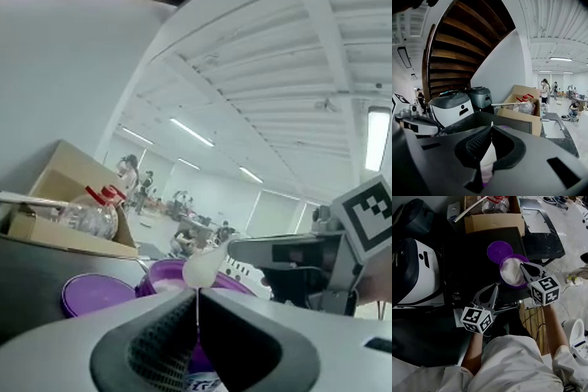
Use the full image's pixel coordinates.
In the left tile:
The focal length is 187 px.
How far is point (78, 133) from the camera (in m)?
1.128
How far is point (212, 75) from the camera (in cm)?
214.8
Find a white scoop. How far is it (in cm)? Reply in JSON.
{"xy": [197, 270], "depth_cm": 25.0}
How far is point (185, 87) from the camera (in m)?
2.631
